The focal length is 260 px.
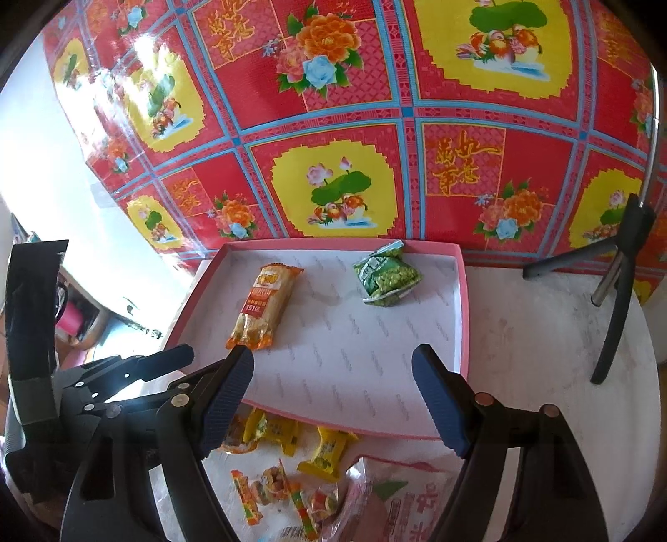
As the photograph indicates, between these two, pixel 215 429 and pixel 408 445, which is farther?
pixel 408 445

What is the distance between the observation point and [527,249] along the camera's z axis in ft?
0.67

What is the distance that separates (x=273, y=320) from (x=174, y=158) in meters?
0.21

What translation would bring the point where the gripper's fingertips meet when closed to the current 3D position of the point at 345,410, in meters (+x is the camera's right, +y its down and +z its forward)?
(0.007, 0.066, 0.053)

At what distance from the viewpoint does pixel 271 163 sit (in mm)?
208

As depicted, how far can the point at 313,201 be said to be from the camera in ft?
0.77

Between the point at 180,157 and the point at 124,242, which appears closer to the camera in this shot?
the point at 180,157

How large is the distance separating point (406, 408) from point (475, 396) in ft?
0.39

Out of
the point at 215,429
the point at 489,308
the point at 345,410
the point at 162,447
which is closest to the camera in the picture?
the point at 162,447

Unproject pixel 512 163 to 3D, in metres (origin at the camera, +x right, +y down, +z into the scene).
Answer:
(0.138, -0.090, 0.149)

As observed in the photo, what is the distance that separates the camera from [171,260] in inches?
15.08

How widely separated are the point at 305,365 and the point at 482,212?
207mm

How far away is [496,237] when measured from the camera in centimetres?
20.8

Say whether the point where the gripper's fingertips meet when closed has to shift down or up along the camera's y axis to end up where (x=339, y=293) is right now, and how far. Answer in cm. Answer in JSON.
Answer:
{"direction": "up", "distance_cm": 2.2}

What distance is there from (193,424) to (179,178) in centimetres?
27.6

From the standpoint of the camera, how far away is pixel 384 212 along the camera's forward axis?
8.86 inches

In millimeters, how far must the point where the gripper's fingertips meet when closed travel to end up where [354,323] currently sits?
102

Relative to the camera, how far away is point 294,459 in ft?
0.54

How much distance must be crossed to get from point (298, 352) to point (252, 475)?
0.12 m

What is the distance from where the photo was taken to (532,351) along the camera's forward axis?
0.17 meters

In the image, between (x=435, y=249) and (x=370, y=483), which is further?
(x=435, y=249)

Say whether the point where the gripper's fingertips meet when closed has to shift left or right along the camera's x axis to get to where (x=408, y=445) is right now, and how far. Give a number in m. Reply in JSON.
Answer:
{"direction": "right", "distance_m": 0.053}

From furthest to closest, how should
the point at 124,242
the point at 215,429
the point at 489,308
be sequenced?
the point at 124,242 → the point at 489,308 → the point at 215,429

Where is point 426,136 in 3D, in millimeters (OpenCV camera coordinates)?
(67, -104, 157)

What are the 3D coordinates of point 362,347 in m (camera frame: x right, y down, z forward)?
(0.024, 0.059, 0.213)

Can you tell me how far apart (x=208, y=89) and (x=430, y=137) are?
0.604 feet

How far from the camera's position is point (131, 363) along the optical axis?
137 mm
